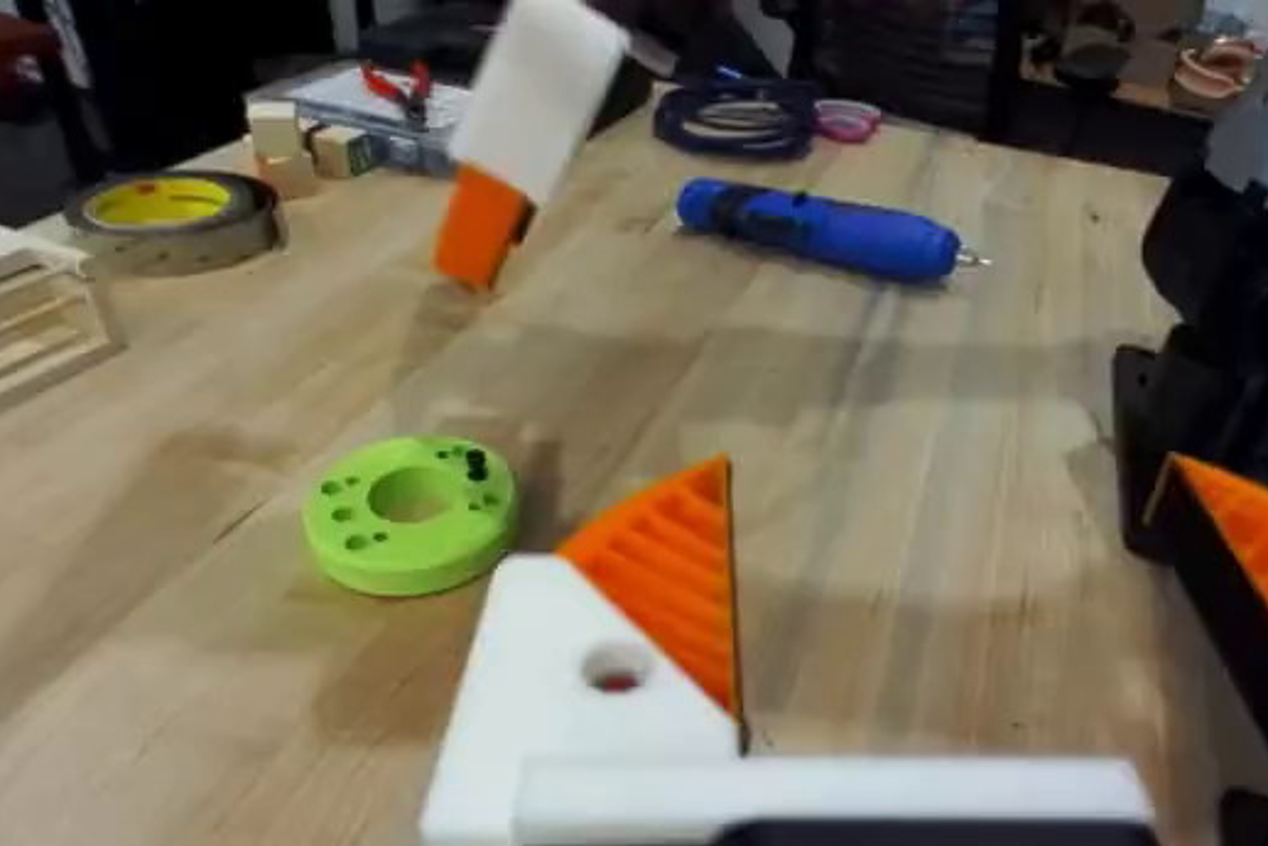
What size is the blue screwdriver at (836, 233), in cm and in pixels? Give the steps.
True size ≈ 23.7 cm
Endpoints: (677, 201), (987, 264)
Apparent size = √((987 - 677)² + (264 - 201)²) = 316 px
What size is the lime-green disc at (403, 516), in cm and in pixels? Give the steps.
True size ≈ 8.4 cm
Endpoints: (305, 516), (516, 516)
Apparent size = 516 - 305 = 211 px
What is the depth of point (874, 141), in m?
0.877
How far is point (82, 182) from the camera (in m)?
2.369
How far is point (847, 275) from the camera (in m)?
0.633
